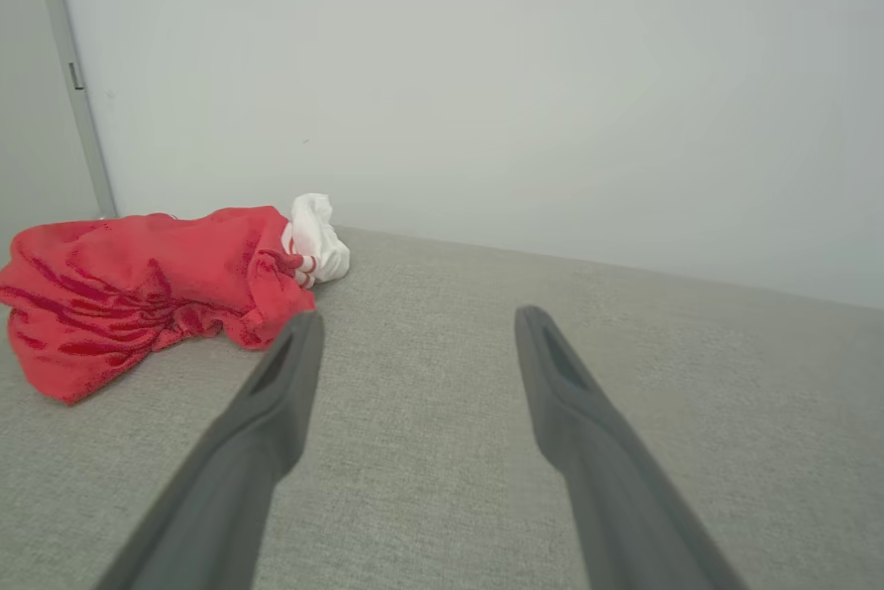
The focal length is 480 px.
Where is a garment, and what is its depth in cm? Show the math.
Location: (125, 285)
Edge pixels: (8, 328), (284, 248)
Size in the image = sqrt((284 - 8)^2 + (328 - 248)^2) = 287 px
Physical size ≈ 16.7 cm
Depth = focal length * physical size / size in the image = 480 * 16.7 / 287 = 27.9 cm
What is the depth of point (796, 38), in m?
0.523
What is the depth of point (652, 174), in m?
0.618
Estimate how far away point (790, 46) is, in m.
0.527
